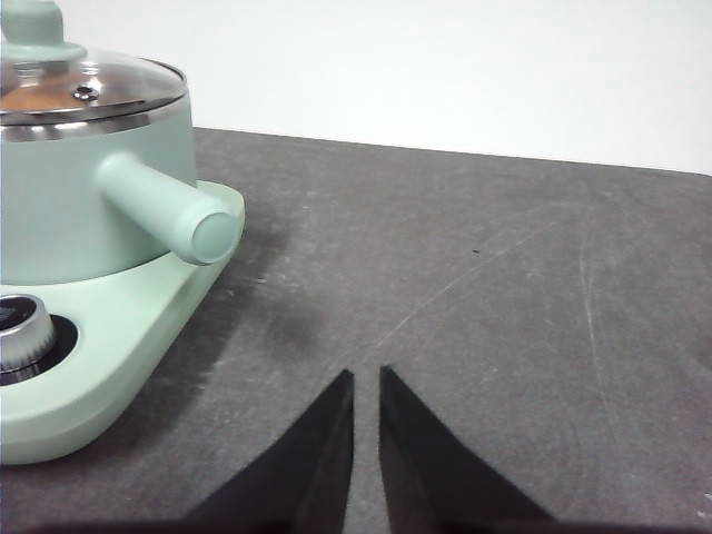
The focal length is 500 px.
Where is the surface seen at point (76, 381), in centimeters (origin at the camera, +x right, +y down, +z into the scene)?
(-12.4, 5.0, 21.7)

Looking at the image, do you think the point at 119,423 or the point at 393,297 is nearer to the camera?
the point at 119,423

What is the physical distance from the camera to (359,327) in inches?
13.81

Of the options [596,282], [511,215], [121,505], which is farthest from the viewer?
[511,215]

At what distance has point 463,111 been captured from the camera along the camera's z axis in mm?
684

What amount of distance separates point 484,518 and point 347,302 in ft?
1.025

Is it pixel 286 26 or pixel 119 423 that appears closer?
pixel 119 423

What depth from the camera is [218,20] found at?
0.660 meters

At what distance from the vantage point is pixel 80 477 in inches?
9.36

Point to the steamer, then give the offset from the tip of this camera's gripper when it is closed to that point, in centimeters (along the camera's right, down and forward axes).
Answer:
(56, 213), offset (-15.9, -5.6, 13.4)

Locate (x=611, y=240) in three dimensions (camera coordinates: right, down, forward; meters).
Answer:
(0.241, -0.024, 0.493)

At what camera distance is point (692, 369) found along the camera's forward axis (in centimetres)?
33.3

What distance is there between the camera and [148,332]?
0.821ft

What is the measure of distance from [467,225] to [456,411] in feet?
0.832

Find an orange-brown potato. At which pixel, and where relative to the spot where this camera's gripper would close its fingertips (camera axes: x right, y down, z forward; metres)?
[33,99], offset (-0.159, -0.109, 0.116)

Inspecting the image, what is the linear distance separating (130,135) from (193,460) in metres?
0.170

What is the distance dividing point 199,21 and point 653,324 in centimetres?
63.4

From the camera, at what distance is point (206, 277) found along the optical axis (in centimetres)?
31.5

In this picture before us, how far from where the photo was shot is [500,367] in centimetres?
32.4
